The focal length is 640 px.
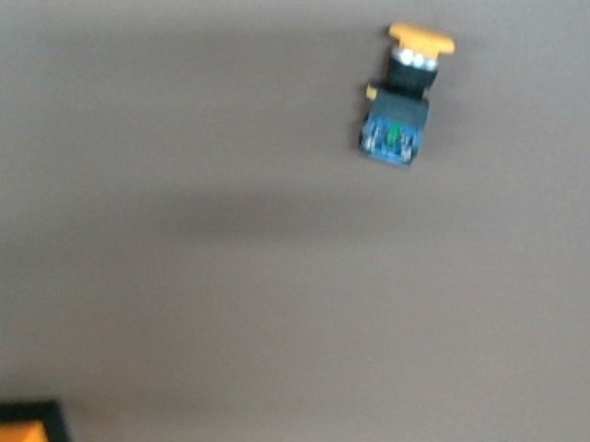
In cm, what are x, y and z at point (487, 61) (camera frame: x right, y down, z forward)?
(11.7, -9.7, 38.0)

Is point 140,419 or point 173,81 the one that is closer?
point 173,81

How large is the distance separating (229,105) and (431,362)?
23.0cm

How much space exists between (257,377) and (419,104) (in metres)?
0.234

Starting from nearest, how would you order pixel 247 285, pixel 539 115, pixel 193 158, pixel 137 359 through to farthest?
pixel 539 115 < pixel 193 158 < pixel 247 285 < pixel 137 359

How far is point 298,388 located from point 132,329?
12.9cm

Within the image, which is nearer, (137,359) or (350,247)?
(350,247)

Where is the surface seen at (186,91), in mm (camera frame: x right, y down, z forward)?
(-68, -82, 406)

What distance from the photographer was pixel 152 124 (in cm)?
41.5

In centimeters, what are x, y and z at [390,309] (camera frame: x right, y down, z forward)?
(6.7, 6.2, 44.4)

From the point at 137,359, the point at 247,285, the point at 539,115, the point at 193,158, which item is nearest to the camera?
the point at 539,115

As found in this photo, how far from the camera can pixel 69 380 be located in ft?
1.611

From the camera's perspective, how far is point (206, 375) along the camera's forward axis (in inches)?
18.80

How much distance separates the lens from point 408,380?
46.2cm

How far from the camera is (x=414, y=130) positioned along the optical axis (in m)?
0.375

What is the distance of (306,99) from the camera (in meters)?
0.400

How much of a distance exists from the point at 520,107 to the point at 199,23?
20.3cm

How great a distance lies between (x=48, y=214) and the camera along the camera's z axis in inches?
17.50

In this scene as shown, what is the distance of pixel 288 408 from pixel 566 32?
324 millimetres

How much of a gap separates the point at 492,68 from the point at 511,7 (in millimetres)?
36

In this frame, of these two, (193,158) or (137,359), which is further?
(137,359)

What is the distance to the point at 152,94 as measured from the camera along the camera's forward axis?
0.408 meters

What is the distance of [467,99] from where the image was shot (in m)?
0.389
